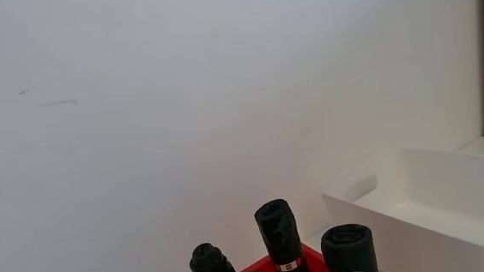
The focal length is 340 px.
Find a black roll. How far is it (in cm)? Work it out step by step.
Pixel: (275, 218)
Edge pixels: (274, 263), (303, 252)
Span in pixels = √((303 - 274)² + (263 - 252)²) = 31 px
Physical span ≈ 3.8 cm
Depth = focal length · physical span / span in pixels = 340 · 3.8 / 31 = 41.7 cm
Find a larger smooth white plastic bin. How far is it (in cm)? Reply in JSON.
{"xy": [453, 218], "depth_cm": 55.0}
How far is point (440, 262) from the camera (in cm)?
36.9
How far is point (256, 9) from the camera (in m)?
0.513
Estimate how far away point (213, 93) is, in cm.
50.4
